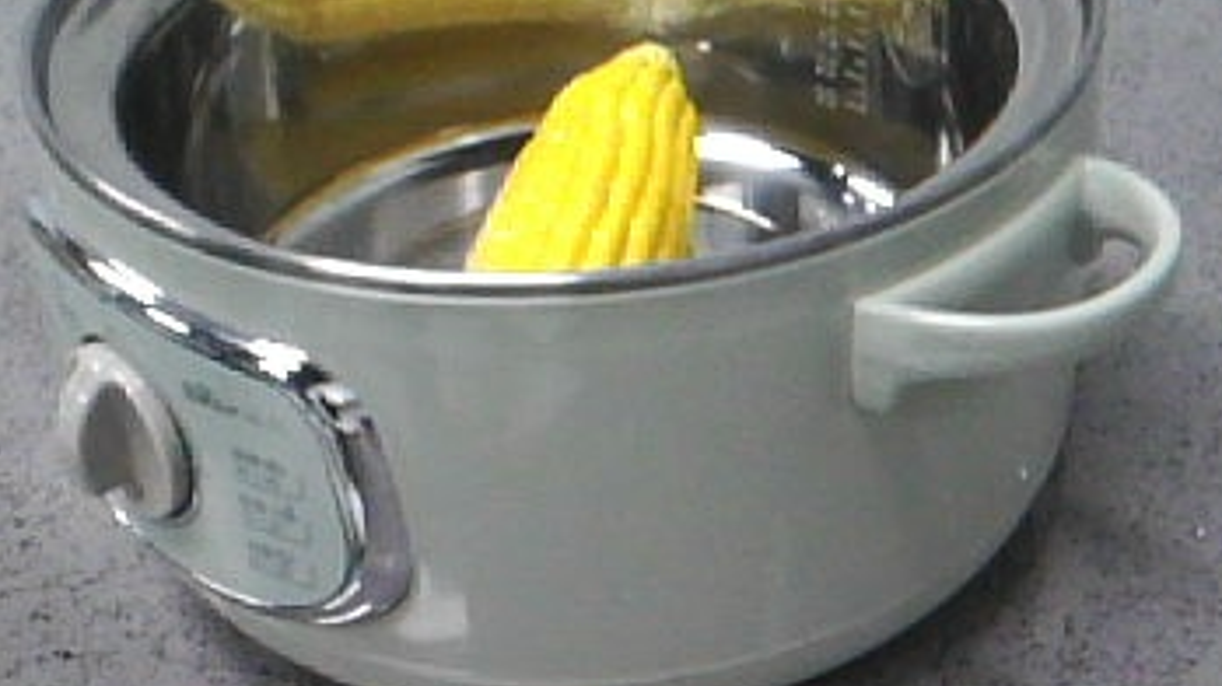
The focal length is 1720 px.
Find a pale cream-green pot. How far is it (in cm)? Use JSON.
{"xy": [589, 481], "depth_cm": 33.2}
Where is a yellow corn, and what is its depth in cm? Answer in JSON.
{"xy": [589, 159], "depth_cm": 42.1}
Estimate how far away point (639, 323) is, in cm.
30.9
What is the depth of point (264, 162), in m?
0.460
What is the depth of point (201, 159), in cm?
43.1
